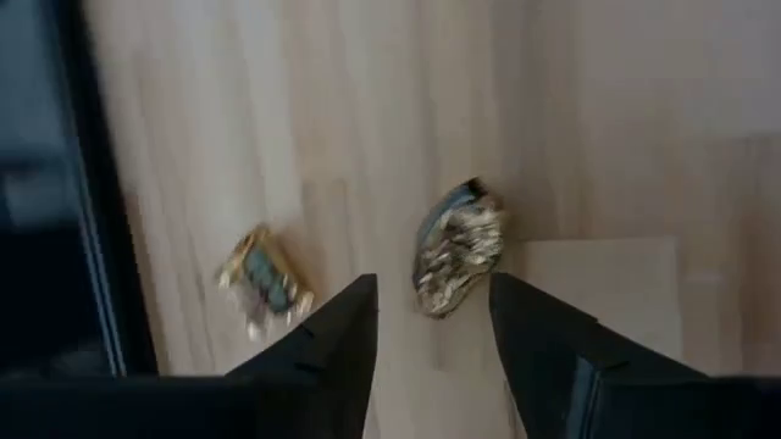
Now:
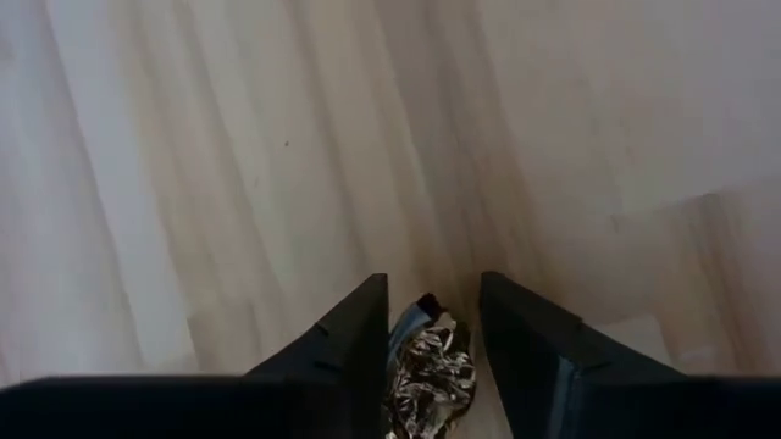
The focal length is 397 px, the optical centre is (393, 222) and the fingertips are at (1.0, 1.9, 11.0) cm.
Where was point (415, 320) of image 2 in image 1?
[460, 198]
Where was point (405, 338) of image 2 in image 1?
[449, 211]
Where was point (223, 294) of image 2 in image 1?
[326, 172]
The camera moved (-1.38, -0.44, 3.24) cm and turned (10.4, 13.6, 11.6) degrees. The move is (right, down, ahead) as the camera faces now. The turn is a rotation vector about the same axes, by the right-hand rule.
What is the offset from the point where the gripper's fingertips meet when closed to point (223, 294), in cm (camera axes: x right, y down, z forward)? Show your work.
Match in image 1: (326, 172)
Lens distortion: small
Without the rotation = (326, 172) rotated by (-10.4, -13.6, -11.6) degrees = (222, 269)
Disparity in y = 269 - 294 = -25 px
Pixels from centre = 269 - 222 = 47 px
Depth = (focal length * move down - pixels from centre * move ahead) / disparity = (397 * (-0.44) - 47 * 3.24) / (-25) = (-174.68 - 152.28) / (-25) = -326.96 / (-25) = 13.1 cm
Right of the camera = (x - centre x) * depth / focal length = (223 - 393) * 13.1 / 397 = -5.6 cm
Down from the camera = (y - centre y) * depth / focal length = (294 - 222) * 13.1 / 397 = 2.4 cm
Offset = (right, down, depth) - fingertips = (-5.6, 2.4, 13.1) - (1.0, 1.9, 11.0) = (-6.6, 0.5, 2.1) cm
Between the fingers? no
